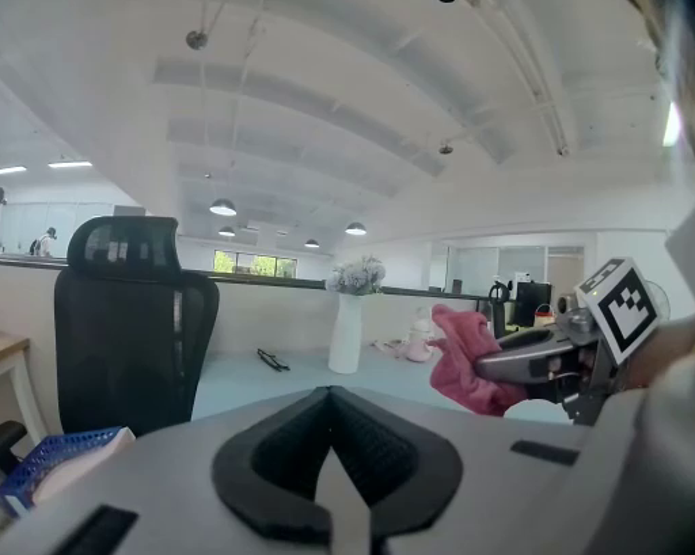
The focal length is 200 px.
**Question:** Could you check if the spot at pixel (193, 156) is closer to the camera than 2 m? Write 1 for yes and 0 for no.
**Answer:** 0

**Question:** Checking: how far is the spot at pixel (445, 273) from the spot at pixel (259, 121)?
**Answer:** 4.56 m

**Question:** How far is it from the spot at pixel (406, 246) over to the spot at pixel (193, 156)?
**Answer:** 4.84 m

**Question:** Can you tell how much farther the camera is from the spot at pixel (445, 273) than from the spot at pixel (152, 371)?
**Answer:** 3.88 m

